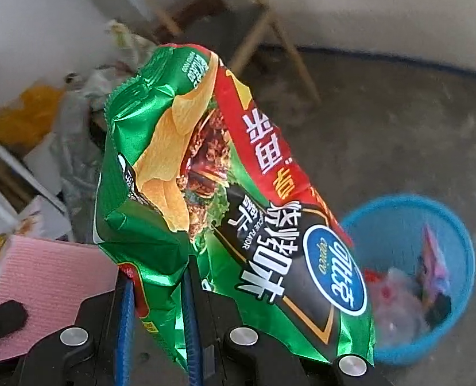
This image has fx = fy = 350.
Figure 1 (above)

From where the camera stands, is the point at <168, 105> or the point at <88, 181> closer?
point at <168, 105>
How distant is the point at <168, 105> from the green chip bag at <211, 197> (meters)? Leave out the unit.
0.035
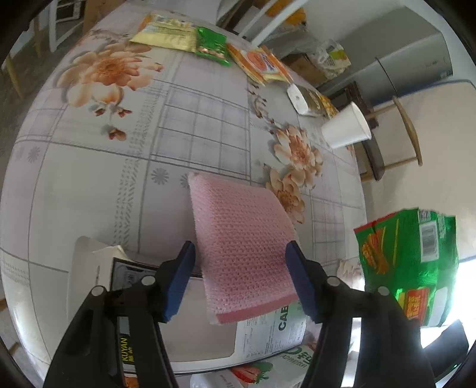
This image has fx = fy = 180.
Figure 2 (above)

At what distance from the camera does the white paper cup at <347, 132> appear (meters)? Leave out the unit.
0.263
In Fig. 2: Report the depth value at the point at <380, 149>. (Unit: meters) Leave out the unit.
1.133
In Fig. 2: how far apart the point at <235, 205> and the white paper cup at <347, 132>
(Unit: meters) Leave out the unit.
0.264
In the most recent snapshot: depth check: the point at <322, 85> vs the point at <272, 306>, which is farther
point at <322, 85>
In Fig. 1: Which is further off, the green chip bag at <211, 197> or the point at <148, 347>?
point at <148, 347>
